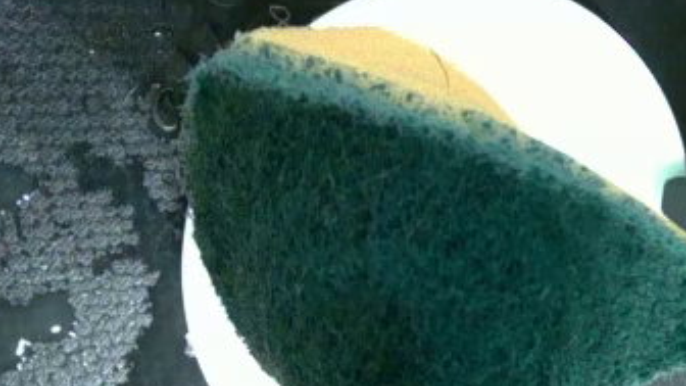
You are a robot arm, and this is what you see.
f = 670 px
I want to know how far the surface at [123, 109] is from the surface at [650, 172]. Looks like 0.184 meters.
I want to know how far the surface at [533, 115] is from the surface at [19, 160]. Looks like 0.165 meters.
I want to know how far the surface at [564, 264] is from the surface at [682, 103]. Looks like 0.227 meters.
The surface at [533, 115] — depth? Close to 0.232 meters.
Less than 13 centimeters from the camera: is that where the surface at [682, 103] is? no
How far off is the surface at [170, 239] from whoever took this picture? Depth: 0.219 meters.
